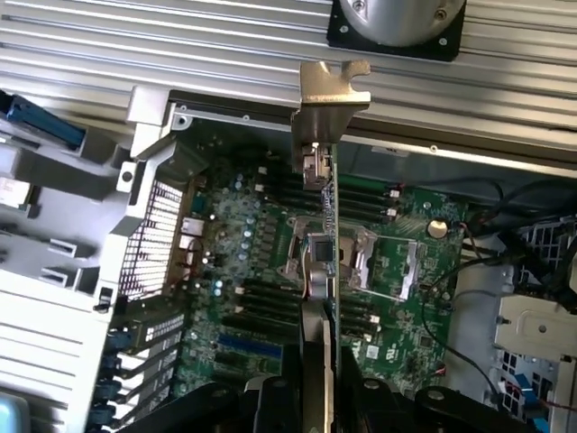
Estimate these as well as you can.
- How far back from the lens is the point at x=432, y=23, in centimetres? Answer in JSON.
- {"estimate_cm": 40.2}
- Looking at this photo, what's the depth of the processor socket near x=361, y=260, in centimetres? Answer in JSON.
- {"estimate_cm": 38.6}
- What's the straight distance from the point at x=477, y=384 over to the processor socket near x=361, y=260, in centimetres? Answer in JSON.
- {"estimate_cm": 18.4}
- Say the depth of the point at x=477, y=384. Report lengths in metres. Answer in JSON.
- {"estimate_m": 0.379}
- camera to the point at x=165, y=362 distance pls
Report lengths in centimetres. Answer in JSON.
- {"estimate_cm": 37.2}
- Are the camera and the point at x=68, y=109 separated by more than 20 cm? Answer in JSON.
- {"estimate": true}
